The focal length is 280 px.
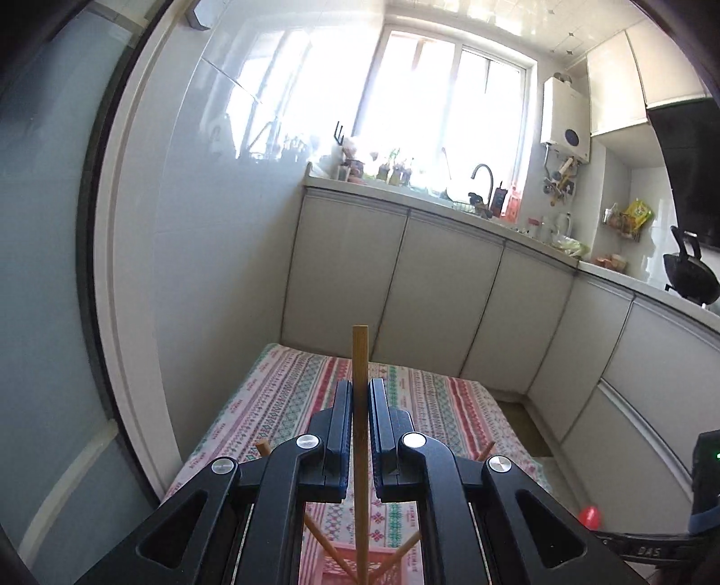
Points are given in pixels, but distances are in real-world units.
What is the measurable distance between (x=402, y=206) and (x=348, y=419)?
38.56 inches

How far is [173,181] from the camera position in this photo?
1.037ft

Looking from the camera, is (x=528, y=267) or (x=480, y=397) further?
(x=528, y=267)

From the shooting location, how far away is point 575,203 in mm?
1250

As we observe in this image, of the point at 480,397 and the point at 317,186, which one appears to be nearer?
the point at 480,397

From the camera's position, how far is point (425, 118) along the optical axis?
137.3 centimetres

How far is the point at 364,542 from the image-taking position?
0.361ft

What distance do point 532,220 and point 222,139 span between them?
1.62m

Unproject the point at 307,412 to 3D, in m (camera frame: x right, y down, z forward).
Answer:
(-0.098, 0.175, 0.477)

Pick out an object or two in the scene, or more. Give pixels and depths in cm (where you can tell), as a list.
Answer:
- tap [491, 187]: 124.1 cm
- bright window [444, 107]

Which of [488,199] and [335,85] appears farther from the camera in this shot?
[488,199]

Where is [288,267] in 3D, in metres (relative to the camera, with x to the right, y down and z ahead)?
(-0.289, -0.191, 1.063)

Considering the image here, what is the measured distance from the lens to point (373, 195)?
943 mm

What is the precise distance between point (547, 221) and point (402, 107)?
112.9cm

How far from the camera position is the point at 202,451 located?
1.066 feet

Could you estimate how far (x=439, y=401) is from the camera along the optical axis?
59.9 centimetres

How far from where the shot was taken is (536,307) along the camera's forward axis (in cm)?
102.4

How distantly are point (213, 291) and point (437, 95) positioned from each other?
1.76m
